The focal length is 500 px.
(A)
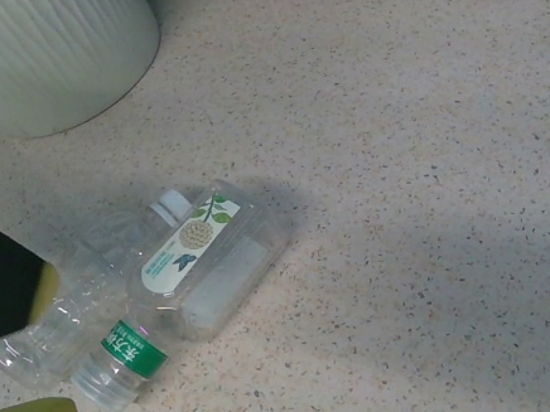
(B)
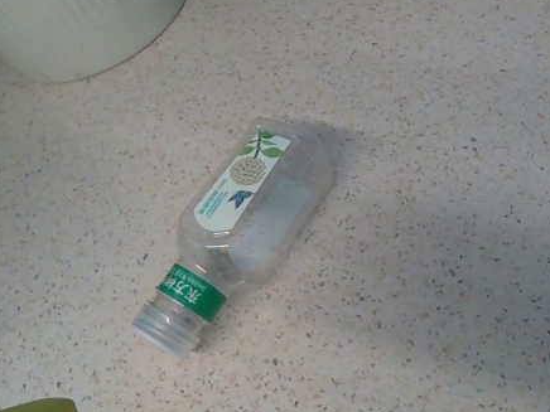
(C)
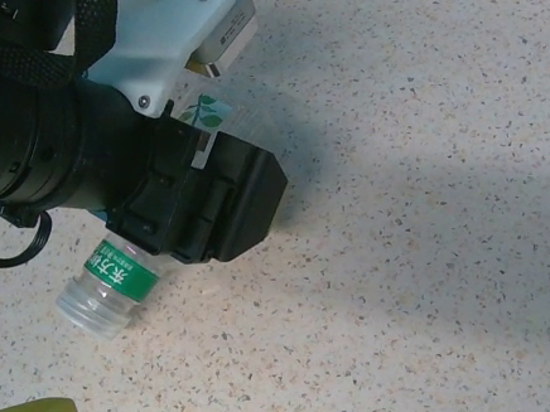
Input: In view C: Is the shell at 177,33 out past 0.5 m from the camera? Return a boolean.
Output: False
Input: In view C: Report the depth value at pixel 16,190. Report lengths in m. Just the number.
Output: 0.190
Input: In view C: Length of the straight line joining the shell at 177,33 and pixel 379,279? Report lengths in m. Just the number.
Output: 0.164
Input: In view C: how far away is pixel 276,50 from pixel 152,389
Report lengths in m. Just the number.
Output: 0.253
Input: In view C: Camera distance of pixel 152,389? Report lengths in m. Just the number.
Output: 0.289
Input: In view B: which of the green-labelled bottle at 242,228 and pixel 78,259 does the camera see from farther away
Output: pixel 78,259
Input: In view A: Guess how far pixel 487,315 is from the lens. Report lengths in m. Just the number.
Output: 0.291
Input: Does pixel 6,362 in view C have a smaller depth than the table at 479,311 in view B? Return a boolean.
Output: False
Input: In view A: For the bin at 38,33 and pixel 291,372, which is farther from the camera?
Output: bin at 38,33
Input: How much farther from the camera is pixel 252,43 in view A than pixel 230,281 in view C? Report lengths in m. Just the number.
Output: 0.221
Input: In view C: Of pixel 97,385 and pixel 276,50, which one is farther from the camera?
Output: pixel 276,50
